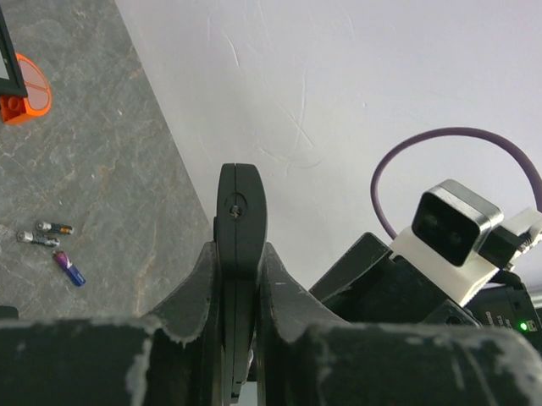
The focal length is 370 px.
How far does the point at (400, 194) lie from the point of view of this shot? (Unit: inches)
29.8
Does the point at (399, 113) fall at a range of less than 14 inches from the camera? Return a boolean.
false
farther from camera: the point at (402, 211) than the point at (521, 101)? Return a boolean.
true
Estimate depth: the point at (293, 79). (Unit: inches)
27.0
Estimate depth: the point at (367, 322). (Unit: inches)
9.5
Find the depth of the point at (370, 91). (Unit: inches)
26.9
